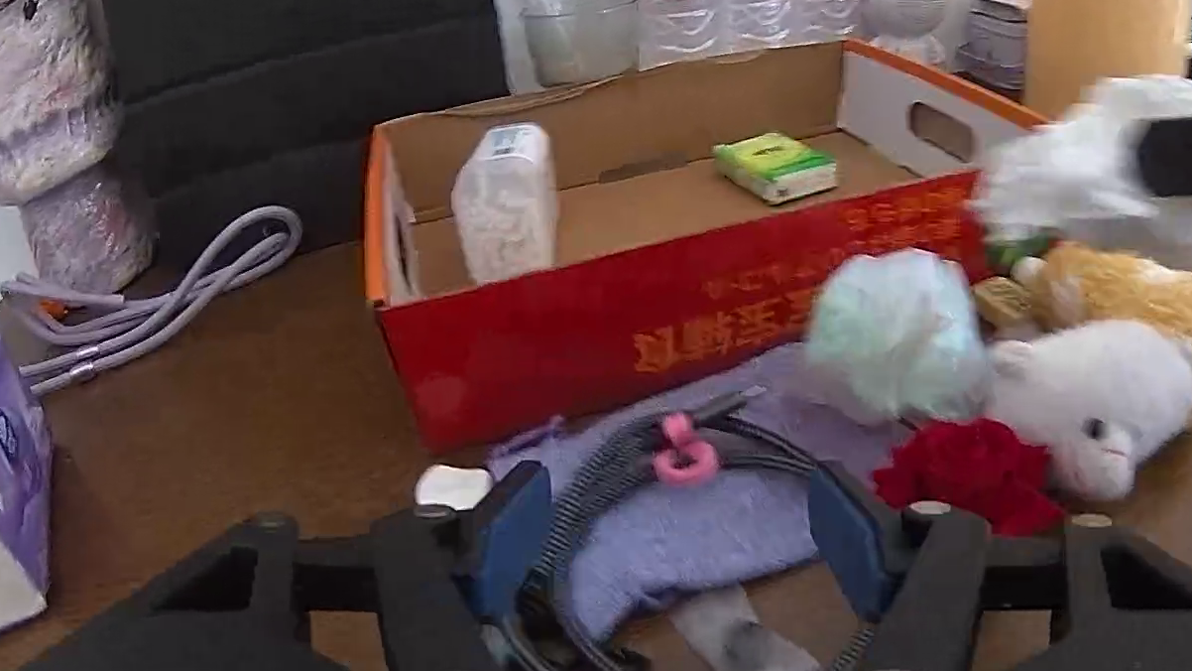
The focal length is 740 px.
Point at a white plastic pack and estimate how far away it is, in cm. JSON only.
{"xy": [504, 196], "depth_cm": 35.5}
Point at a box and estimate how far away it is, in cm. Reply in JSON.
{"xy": [680, 276], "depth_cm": 27.3}
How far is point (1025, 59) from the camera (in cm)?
55.4
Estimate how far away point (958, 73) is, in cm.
67.8
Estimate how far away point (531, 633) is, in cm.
19.6
